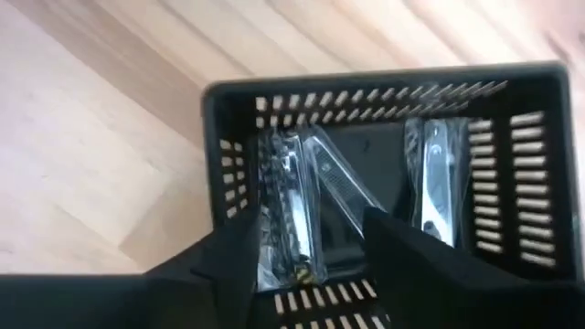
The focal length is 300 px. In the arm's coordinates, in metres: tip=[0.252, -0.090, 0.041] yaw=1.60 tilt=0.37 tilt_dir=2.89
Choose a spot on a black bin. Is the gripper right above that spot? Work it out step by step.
Black bin: pixel (384, 174)
Spot straight below the gripper: (303, 203)
Offset right in the picture ≈ 0.049 m
Offset up in the picture ≈ 0.015 m
Picture right, in the arm's axes = (cos(yaw), sin(yaw)) = (cos(1.60), sin(1.60)) = (-0.029, 1.000)
Picture up, in the arm's axes = (-sin(yaw), cos(yaw)) = (-1.000, -0.029)
Move = offset right × picture right + offset up × picture up = 0.049 × (-0.029, 1.000) + 0.015 × (-1.000, -0.029) = (-0.016, 0.049) m
Goal = tip + move = (0.252, -0.090) + (-0.016, 0.049) = (0.236, -0.041) m
Length of the move = √((-0.016)² + 0.049²) = 0.052 m
Lined up (within 0.02 m)? 0.052 ≥ 0.02, so no
